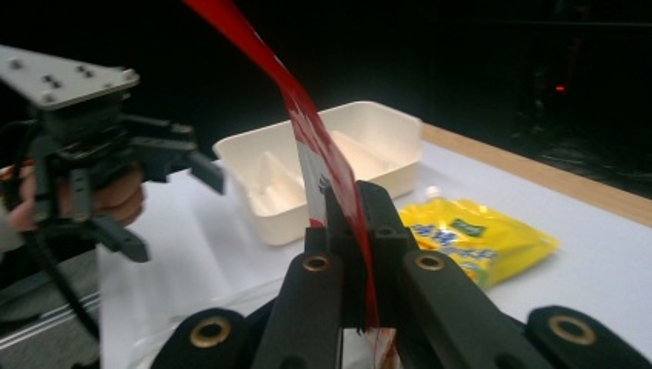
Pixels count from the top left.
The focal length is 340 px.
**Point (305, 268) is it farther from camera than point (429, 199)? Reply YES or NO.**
NO

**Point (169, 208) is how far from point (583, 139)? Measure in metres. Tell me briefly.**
As the crow flies, point (583, 139) to point (169, 208) is 1.90 meters.

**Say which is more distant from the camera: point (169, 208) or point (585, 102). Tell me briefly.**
Out of point (169, 208) and point (585, 102), the one further from the camera is point (585, 102).

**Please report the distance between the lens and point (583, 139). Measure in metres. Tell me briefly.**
Seen from the camera, point (583, 139) lies at a depth of 1.63 meters.

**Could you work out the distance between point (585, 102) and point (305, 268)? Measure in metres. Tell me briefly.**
The distance of point (585, 102) from point (305, 268) is about 1.98 meters.

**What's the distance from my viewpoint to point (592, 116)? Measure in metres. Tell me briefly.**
In camera coordinates, point (592, 116) has a depth of 1.54 meters.

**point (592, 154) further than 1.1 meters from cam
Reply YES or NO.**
YES

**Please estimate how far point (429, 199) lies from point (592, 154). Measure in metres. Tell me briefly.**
Measured in 3D, the distance from point (429, 199) to point (592, 154) is 1.69 meters.

